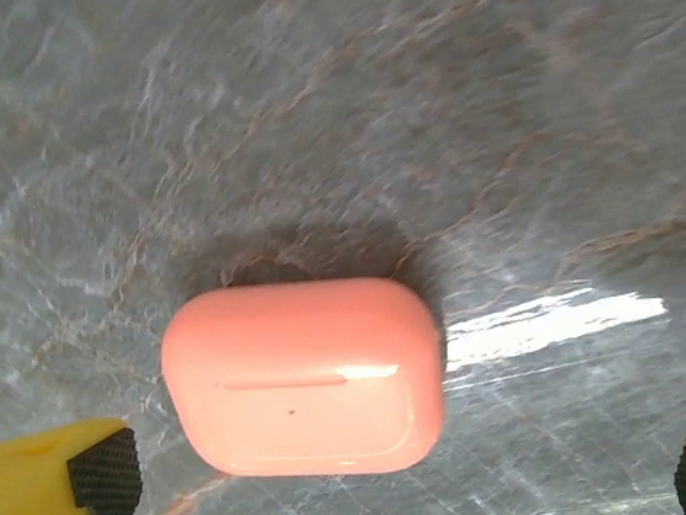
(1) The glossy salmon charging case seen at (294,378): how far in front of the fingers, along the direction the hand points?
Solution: 0.021 m more.
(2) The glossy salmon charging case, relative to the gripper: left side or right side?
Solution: Left, as far as I can tell.
